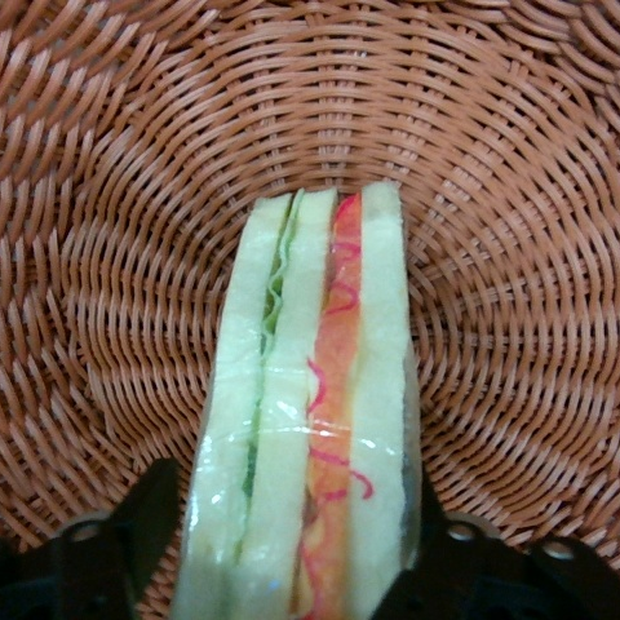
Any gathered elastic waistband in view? Nope.
Locate the basket with one point. column 534, row 260
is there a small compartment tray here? Nope.
